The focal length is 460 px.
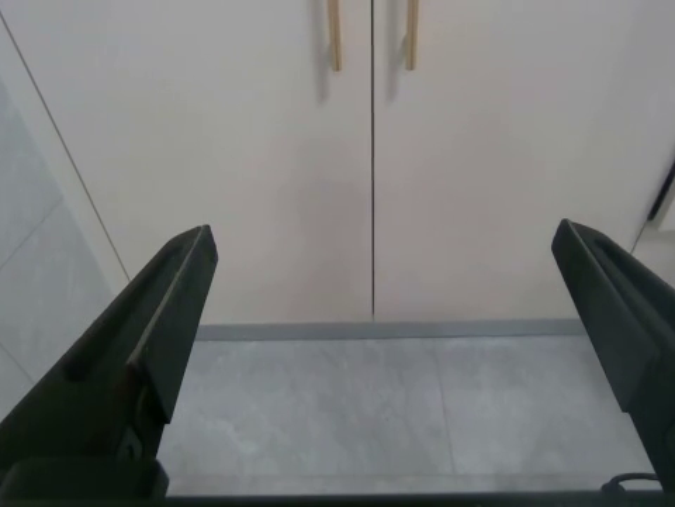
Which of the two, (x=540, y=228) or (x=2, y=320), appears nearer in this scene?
(x=2, y=320)

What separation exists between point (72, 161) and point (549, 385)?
868 mm

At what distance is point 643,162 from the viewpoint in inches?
23.70

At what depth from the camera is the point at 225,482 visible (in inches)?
29.43

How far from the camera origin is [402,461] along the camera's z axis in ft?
2.488

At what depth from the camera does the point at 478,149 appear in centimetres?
59.8

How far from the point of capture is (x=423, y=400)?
84.0 centimetres

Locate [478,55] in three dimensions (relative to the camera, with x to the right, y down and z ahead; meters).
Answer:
(0.160, -0.224, 0.516)

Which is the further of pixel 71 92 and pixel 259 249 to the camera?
pixel 259 249

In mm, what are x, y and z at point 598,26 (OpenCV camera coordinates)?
(285, -249, 492)

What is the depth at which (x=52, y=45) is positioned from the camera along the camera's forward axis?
52.4 cm

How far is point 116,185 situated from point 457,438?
2.217ft

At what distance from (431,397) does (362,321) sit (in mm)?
190

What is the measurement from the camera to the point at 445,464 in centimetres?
75.0

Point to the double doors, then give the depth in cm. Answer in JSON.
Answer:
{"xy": [373, 141], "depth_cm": 59.5}

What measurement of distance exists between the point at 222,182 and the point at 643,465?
2.646ft

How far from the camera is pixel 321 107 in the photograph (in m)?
0.565

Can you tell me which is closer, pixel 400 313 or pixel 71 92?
pixel 71 92
